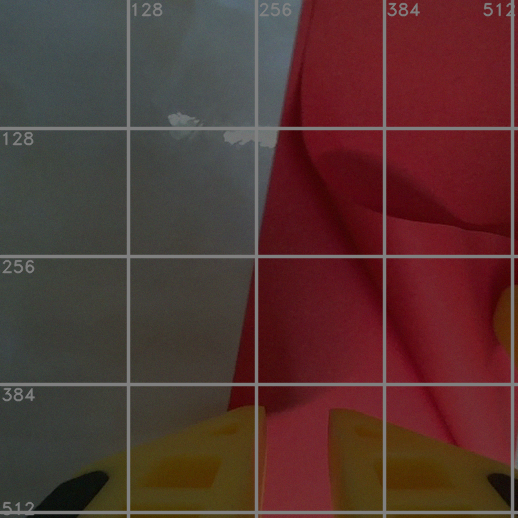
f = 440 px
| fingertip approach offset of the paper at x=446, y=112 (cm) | 2.9 |
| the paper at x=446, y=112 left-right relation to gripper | right |
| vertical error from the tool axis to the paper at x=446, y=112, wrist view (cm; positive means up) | +6.1 |
